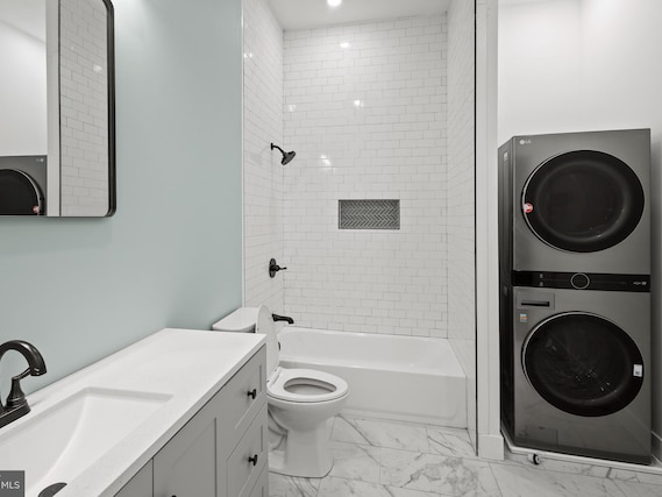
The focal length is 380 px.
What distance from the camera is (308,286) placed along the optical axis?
3.49m

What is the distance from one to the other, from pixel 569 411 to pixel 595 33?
2.54m

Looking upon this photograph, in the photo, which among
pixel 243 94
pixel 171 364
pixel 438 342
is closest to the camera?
pixel 171 364

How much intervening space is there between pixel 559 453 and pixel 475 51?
2384 millimetres

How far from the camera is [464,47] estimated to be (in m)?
2.50

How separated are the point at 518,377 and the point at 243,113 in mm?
2365

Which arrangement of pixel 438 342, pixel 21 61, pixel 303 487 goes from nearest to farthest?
pixel 21 61
pixel 303 487
pixel 438 342

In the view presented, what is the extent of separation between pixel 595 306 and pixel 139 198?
7.88ft

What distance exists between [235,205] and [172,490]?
1.73 m

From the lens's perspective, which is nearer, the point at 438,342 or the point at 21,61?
the point at 21,61

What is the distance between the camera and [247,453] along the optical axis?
1.35 meters

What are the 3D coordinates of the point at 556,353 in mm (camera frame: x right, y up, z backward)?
(1298, -604, -2237)

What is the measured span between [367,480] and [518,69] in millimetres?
3017

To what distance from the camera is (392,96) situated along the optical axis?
129 inches

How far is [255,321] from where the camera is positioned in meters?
2.12

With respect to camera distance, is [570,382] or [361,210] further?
[361,210]

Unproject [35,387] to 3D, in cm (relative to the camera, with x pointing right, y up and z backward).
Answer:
(-82, -38, -102)

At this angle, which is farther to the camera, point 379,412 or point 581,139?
point 379,412

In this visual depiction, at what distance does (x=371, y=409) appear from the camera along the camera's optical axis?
8.81 feet

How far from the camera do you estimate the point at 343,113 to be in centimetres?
337

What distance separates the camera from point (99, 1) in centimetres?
125

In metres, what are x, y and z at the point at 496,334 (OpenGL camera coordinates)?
(0.95, -0.50, -2.23)

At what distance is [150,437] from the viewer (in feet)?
2.62
